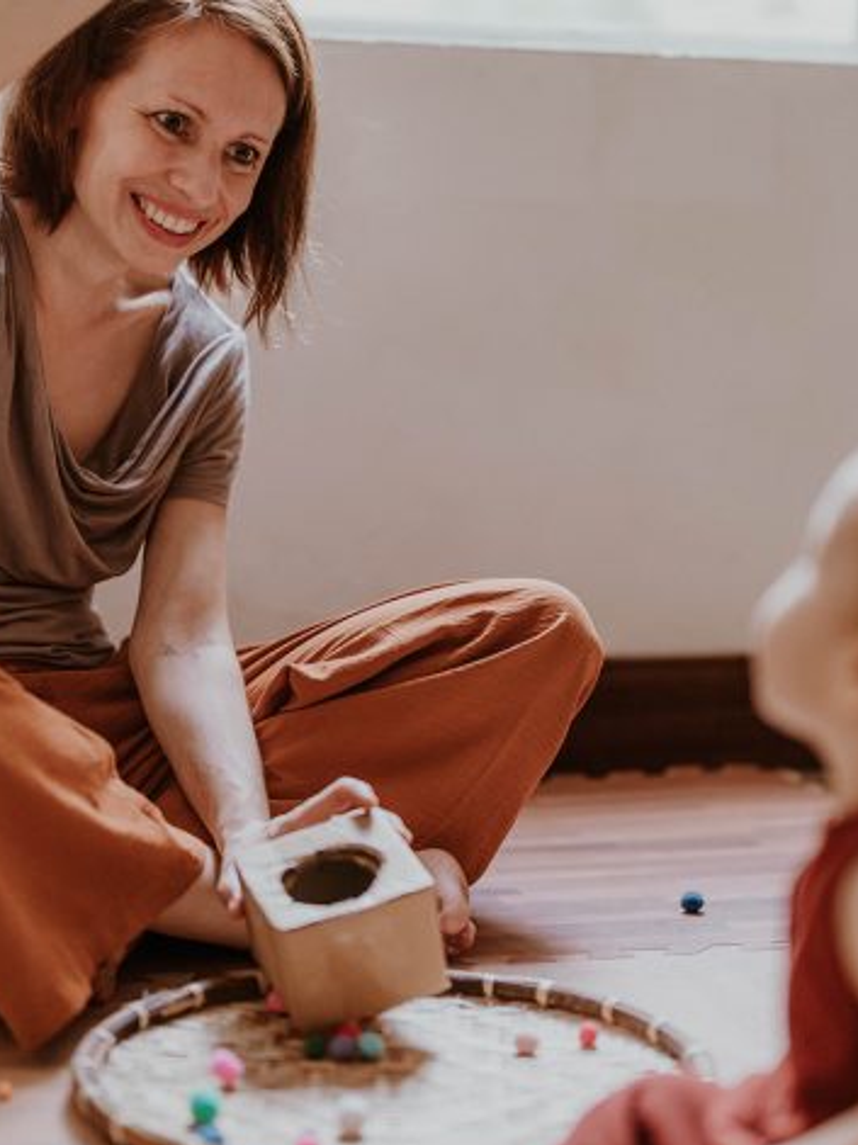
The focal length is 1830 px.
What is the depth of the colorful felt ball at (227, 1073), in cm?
123.7
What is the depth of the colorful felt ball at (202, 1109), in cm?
116.4
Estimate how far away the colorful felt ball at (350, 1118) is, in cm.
116.2
